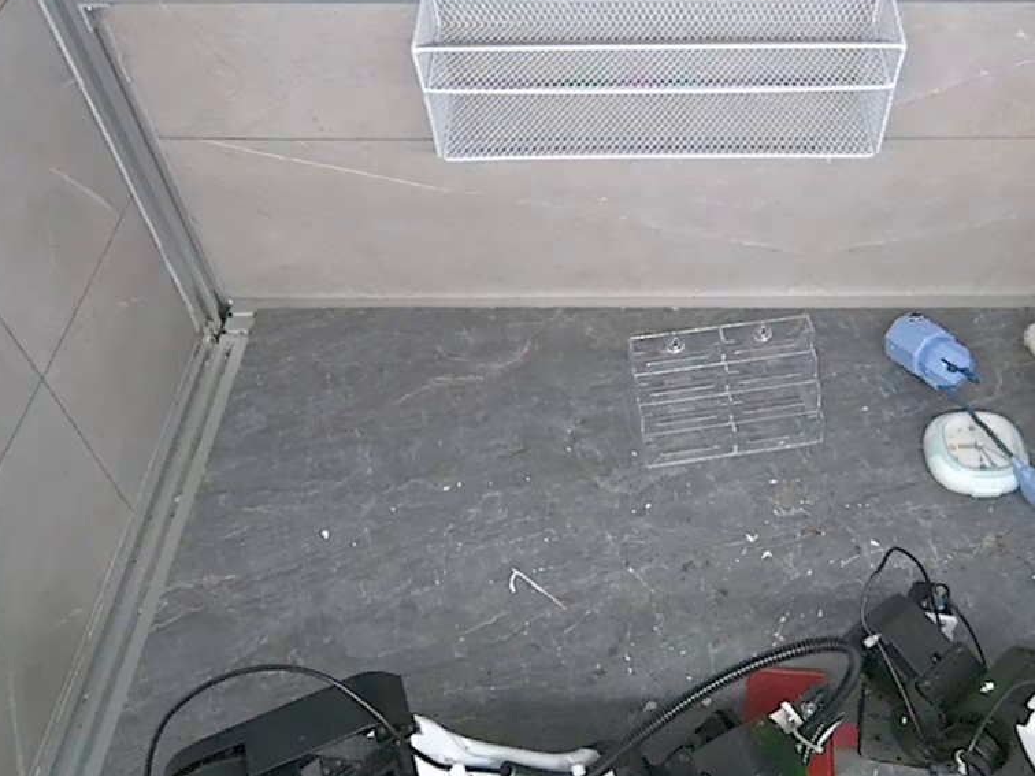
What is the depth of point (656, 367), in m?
1.08
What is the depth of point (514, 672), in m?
0.93
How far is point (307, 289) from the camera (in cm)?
124.7
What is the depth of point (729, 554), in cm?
101.1
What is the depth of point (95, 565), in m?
1.03
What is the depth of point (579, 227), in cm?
118.2
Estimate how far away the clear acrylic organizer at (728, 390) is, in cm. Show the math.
Endpoints: (720, 325), (735, 454)
Physical size: about 14.2 cm
Apparent size = sqrt((735 - 720)^2 + (454 - 325)^2) = 130 px
Focal length: about 1000 px
Distance = focal length * physical size / apparent size = 1000 * 14.2 / 130 = 109.2 cm
